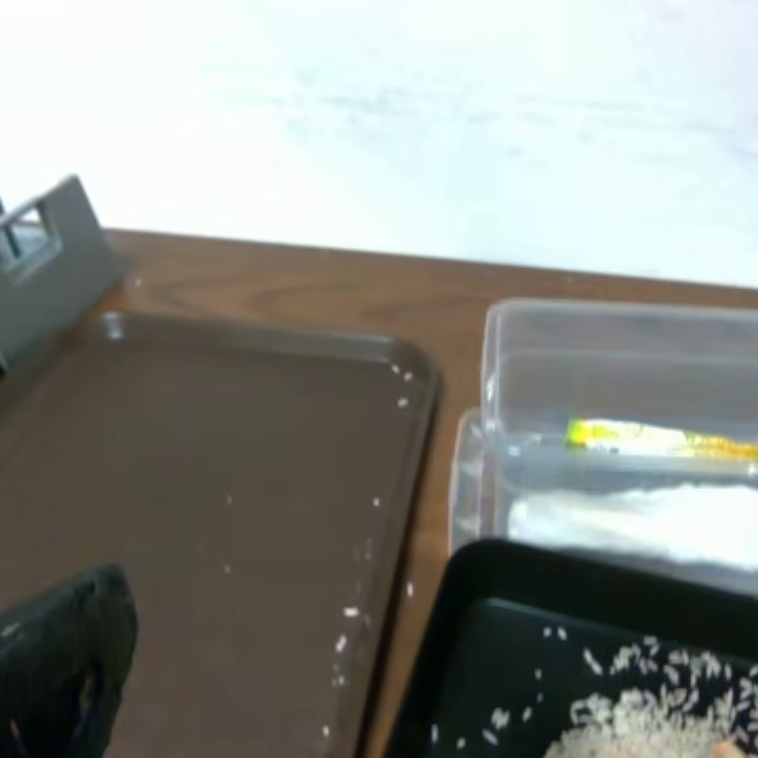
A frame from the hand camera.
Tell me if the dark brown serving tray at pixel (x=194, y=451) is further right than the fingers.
No

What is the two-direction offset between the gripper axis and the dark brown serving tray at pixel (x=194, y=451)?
Left 17 cm and down 16 cm

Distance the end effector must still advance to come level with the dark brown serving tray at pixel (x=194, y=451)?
31 cm

